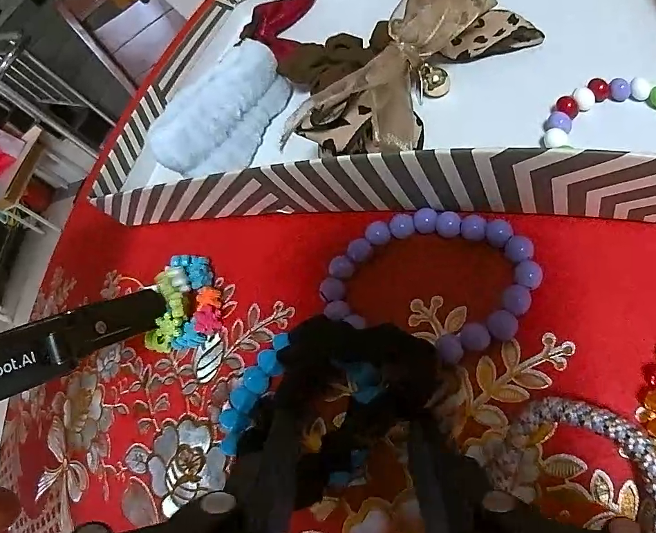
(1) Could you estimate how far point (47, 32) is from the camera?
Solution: 91.2 in
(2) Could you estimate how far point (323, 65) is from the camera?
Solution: 7.8 in
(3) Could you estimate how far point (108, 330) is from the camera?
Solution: 6.2 in
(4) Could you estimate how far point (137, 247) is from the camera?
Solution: 9.7 in
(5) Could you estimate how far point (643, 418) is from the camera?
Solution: 3.5 in
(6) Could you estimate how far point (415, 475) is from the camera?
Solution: 3.7 in
